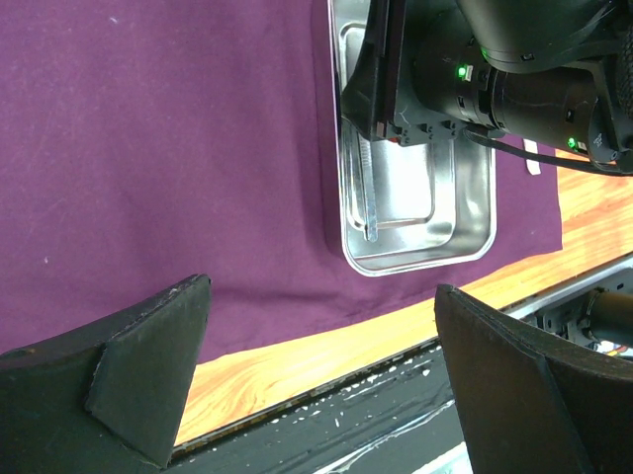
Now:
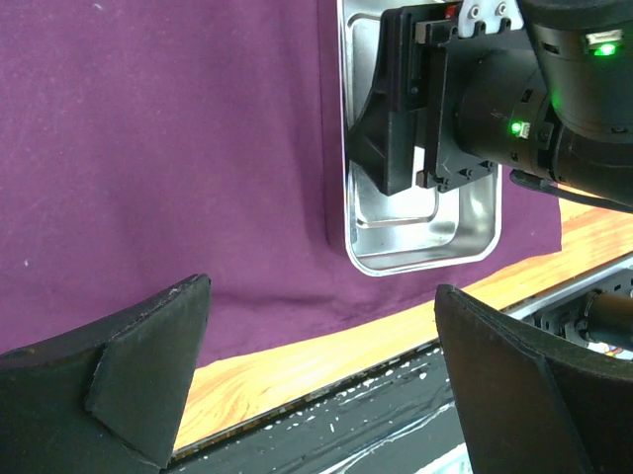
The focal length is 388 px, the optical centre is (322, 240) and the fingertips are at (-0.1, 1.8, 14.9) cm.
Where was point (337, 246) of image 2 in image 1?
[335, 248]
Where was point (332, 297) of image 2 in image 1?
[336, 294]
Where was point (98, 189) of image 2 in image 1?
[113, 190]
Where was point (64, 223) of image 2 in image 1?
[81, 222]
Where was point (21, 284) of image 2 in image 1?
[41, 281]
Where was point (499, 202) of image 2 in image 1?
[494, 202]
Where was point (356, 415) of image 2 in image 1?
[361, 410]
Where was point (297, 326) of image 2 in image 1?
[302, 322]
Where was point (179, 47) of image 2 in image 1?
[188, 57]
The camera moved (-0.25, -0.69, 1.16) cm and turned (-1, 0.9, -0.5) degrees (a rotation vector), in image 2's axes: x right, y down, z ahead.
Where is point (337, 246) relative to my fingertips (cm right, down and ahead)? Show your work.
Match in image 1: (335, 248)
Lens distortion: small
With the camera's turn undone = (335, 248) rotated by (1, -0.9, 0.5) degrees = (329, 241)
Shift in x = 329 - 337 = -8 px, too small to triangulate
Estimated depth ≈ 30.0 cm
Right of the camera = (x - centre x) · depth / focal length = (337 - 322) · 30.0 / 388 = 1.2 cm
Down from the camera = (y - centre y) · depth / focal length = (246 - 240) · 30.0 / 388 = 0.5 cm
From the fingertips = (right, down, depth) - fingertips = (1.2, 0.5, 30.0) - (-0.1, 1.8, 14.9) = (1.3, -1.3, 15.1) cm
Would closing now pinch that exact spot? no
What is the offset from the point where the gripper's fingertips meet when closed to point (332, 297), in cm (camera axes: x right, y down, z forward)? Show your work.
Match in image 1: (336, 294)
Lens distortion: small
With the camera's turn undone = (336, 294) rotated by (1, -0.9, 0.5) degrees = (329, 287)
Shift in y = 287 - 297 = -10 px
Pixels from centre = 287 - 240 = 47 px
Depth = (focal length · move down - pixels from centre · move ahead) / shift = (388 · (-0.69) - 47 · 1.16) / (-10) = (-267.72 - 54.52) / (-10) = -322.24 / (-10) = 32.2 cm
Right of the camera = (x - centre x) · depth / focal length = (332 - 322) · 32.2 / 388 = 0.8 cm
Down from the camera = (y - centre y) · depth / focal length = (297 - 240) · 32.2 / 388 = 4.7 cm
From the fingertips = (right, down, depth) - fingertips = (0.8, 4.7, 32.2) - (-0.1, 1.8, 14.9) = (0.9, 2.9, 17.3) cm
Would closing now pinch that exact spot? no
